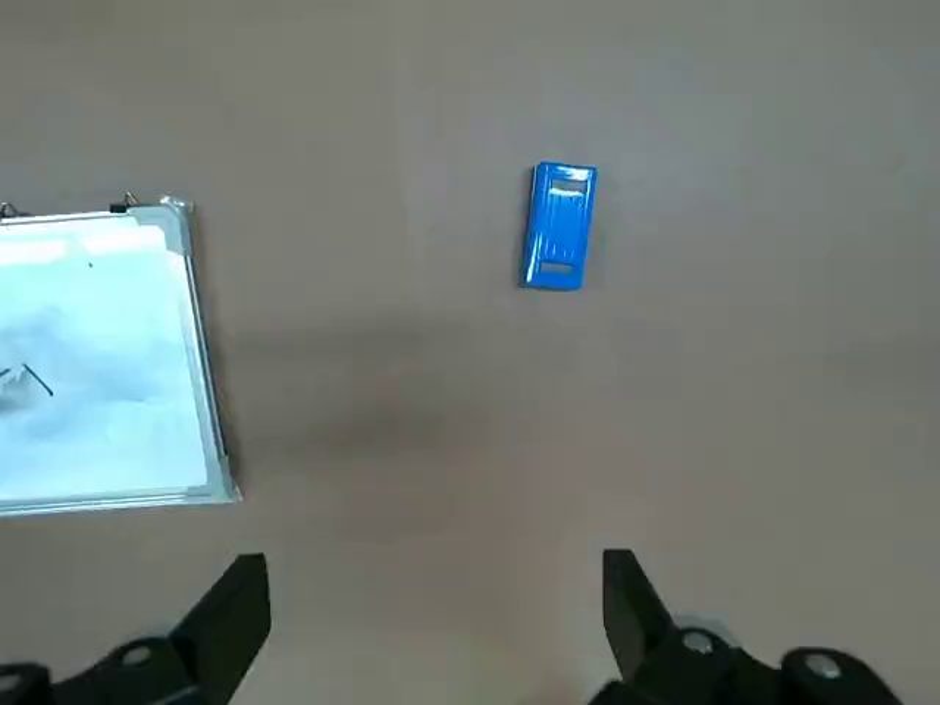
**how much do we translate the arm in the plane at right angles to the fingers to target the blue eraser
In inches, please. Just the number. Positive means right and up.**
(3.4, 6.3)

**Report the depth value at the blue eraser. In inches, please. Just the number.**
19.5

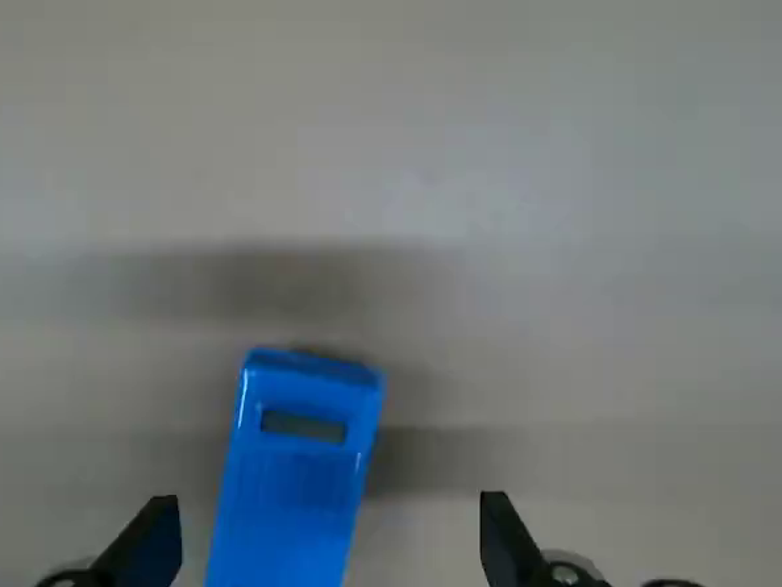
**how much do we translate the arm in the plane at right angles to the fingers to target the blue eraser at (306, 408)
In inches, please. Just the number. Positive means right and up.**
(-0.4, 0.8)

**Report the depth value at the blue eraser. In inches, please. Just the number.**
7.0

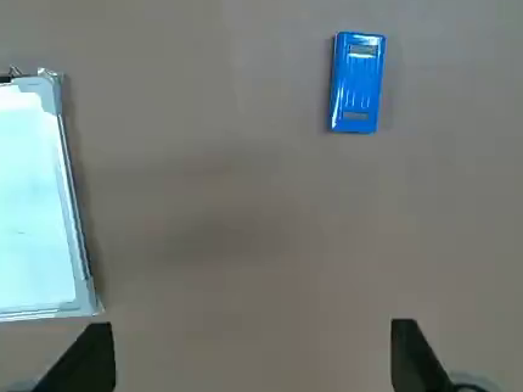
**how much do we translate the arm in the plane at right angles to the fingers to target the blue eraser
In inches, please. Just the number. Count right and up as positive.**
(3.5, 4.8)

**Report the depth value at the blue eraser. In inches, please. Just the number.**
20.2

